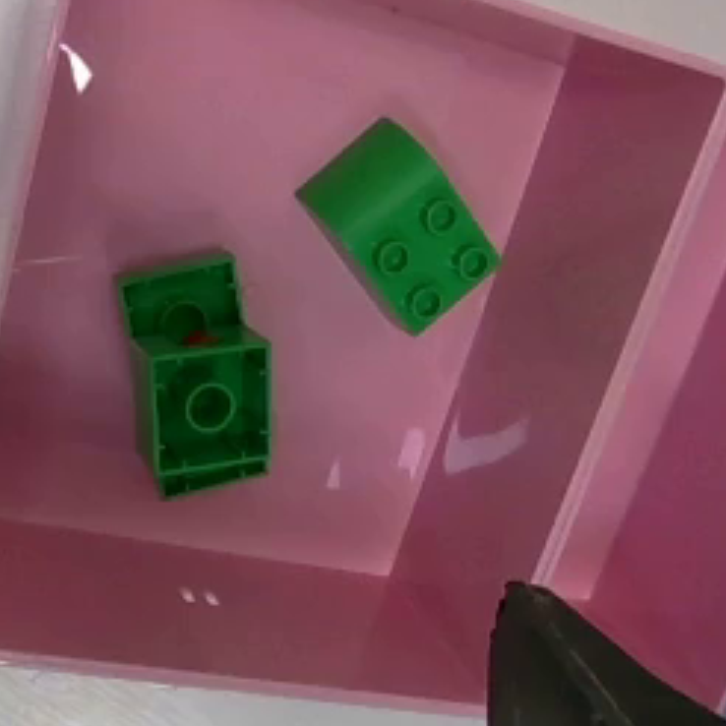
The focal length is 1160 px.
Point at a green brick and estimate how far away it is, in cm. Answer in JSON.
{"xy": [382, 199], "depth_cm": 29.8}
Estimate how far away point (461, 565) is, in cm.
32.7
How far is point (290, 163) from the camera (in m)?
0.31
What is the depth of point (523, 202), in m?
0.33
